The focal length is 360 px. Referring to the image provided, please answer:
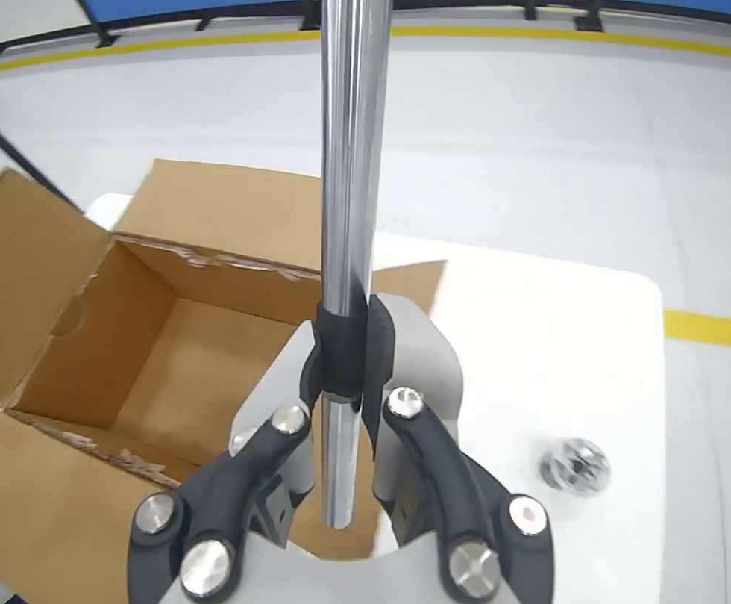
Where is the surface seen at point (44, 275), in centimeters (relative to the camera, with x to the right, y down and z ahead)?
(-33.6, -2.7, 36.1)

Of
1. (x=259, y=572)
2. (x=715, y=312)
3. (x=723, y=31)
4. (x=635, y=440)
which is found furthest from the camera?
(x=723, y=31)

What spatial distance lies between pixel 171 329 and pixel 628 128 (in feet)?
6.082

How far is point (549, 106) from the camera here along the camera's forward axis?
1580 mm

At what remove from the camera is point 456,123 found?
1.581 meters

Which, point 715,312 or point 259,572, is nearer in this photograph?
point 259,572

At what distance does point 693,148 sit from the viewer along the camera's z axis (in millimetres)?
1402

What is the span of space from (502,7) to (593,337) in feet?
7.551

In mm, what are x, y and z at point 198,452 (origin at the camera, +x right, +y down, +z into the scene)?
(-214, 195, 457)

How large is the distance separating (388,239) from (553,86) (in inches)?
63.64

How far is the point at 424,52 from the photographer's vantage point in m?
1.849

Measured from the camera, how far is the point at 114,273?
435 mm

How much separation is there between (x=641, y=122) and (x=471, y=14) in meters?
1.141

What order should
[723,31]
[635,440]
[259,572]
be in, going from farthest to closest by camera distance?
[723,31] → [635,440] → [259,572]

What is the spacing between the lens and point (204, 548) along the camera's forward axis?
6.0cm

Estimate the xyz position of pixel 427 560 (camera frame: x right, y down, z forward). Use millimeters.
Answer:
(10, 44, 61)

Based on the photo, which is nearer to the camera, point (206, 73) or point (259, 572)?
point (259, 572)

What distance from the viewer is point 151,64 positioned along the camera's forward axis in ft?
6.550

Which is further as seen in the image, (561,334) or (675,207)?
(675,207)

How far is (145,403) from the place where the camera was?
1.588 feet

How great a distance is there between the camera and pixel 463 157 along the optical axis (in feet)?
4.859

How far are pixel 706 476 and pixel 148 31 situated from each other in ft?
11.201

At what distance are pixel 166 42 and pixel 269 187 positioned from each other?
248.5 centimetres
